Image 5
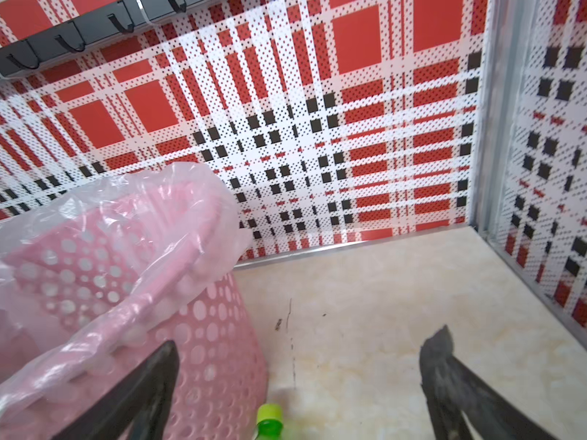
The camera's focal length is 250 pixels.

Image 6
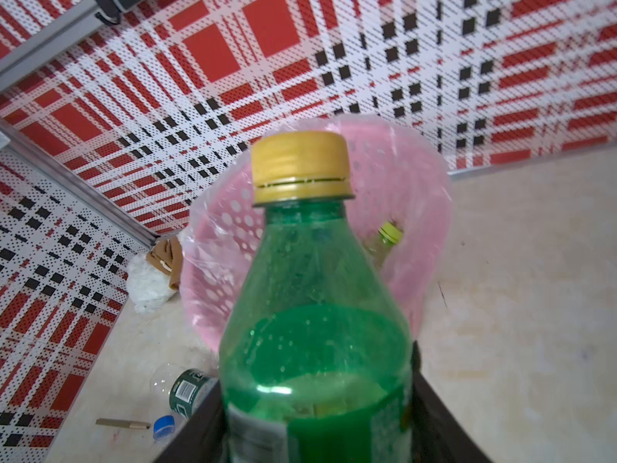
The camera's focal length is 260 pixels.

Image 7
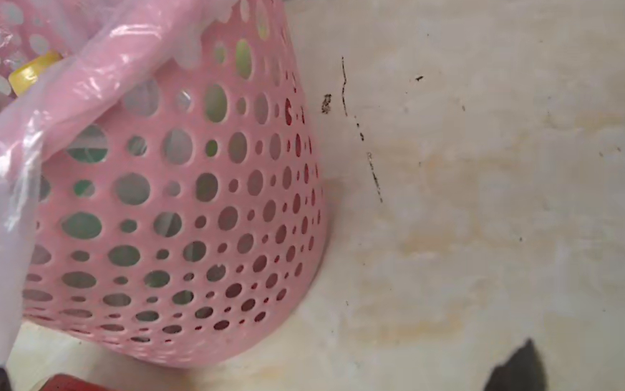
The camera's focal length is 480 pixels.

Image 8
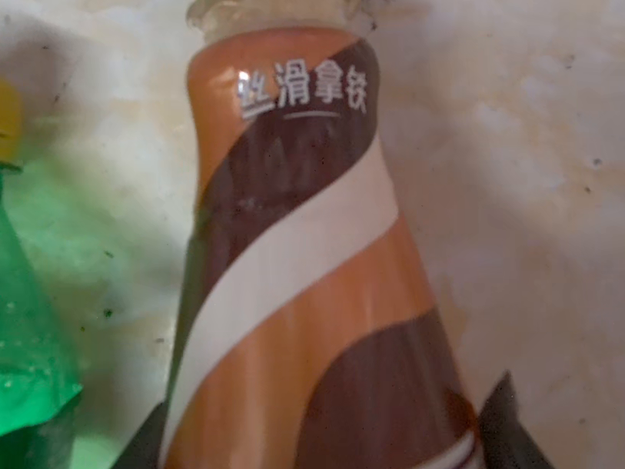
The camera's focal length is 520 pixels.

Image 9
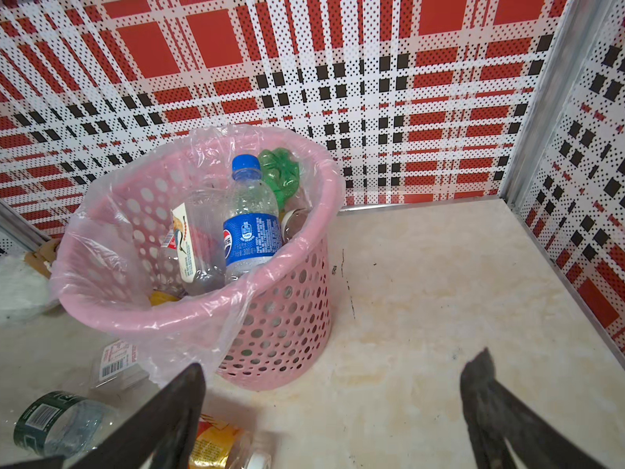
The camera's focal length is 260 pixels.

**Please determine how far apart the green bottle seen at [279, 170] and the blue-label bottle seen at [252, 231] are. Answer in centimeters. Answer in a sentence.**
They're about 9.2 cm apart.

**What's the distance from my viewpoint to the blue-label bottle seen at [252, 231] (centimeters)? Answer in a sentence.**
I'd say 25.7 cm.

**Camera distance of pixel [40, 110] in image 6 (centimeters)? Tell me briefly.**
53.5 cm from the camera.

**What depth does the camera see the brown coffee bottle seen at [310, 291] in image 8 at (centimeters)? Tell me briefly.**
Depth: 7.5 cm.

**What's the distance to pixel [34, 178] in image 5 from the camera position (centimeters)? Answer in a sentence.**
I'd say 51.0 cm.

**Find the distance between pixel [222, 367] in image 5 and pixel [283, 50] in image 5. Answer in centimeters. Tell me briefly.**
Roughly 40.6 cm in a straight line.

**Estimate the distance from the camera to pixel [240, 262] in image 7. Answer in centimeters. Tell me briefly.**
Somewhere near 24.8 cm.

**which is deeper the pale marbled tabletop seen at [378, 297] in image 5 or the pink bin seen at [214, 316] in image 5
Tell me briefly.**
Looks like the pale marbled tabletop.

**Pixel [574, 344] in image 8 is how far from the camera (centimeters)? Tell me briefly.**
About 12.6 cm.

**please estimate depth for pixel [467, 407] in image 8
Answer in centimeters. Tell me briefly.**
Looks like 8.2 cm.

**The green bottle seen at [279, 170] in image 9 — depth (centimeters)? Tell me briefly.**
About 31.4 cm.

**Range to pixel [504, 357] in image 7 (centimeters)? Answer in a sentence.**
It's roughly 31.3 cm from the lens.

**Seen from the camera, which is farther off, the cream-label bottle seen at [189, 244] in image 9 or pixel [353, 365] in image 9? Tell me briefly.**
Pixel [353, 365] in image 9, by depth.

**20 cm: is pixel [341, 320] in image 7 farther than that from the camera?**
yep

